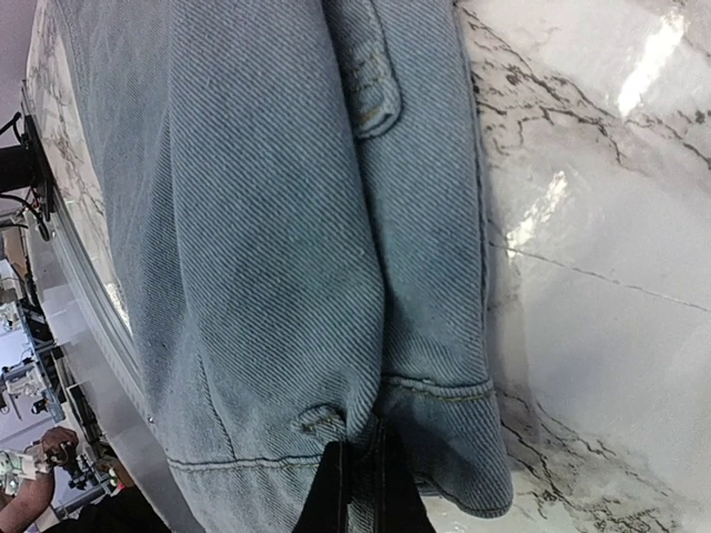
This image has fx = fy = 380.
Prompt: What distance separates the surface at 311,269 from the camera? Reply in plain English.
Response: The surface at 311,269 sits about 9.3 centimetres away.

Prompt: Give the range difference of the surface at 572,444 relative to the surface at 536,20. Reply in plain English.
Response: By about 2.0 centimetres.

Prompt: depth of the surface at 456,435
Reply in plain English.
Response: Looks like 9.1 centimetres.

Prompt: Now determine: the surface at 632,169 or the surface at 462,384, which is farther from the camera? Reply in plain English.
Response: Probably the surface at 462,384.

